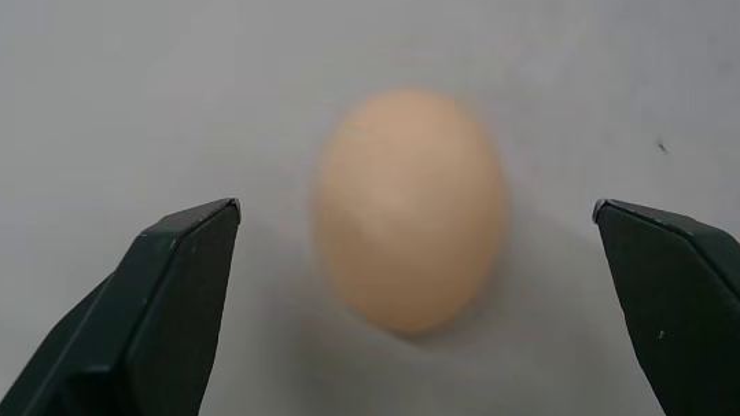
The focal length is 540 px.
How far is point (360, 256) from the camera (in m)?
0.110
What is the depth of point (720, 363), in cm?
6.8
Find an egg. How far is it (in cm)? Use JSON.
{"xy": [408, 210], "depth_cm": 11.1}
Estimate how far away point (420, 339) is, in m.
0.110
